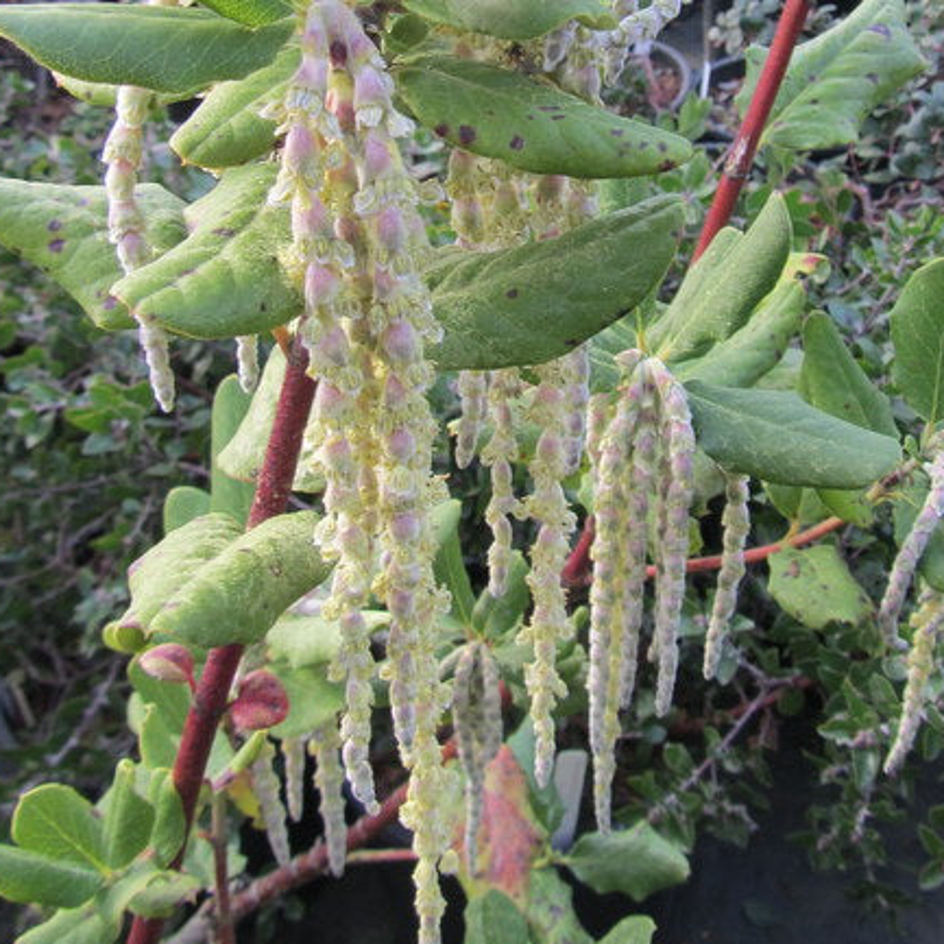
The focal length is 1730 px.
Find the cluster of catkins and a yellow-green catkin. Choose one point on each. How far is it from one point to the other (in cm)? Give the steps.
Cluster of catkins: at (541, 406), depth ≈ 43.2 cm
Yellow-green catkin: at (613, 578), depth ≈ 46.3 cm
Gap across the image ≈ 4.9 cm
Depth gap = 46.3 - 43.2 = 3.1 cm
Total distance = sqrt(gap across the image^2 + depth gap^2) = sqrt(4.9^2 + 3.1^2) = 5.8 cm
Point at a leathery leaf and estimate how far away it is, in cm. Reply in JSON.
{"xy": [530, 123], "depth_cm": 36.7}
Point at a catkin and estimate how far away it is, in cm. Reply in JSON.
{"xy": [670, 528], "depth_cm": 44.6}
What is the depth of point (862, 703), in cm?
68.4
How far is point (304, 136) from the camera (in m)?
0.34
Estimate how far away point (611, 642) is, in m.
0.48
